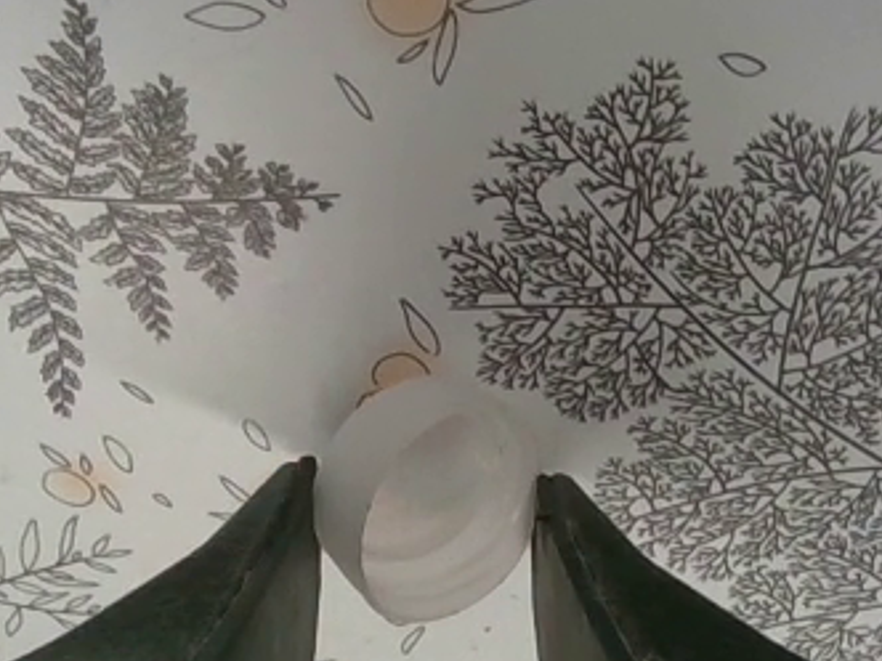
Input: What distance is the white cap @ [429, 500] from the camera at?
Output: Somewhere near 150 mm.
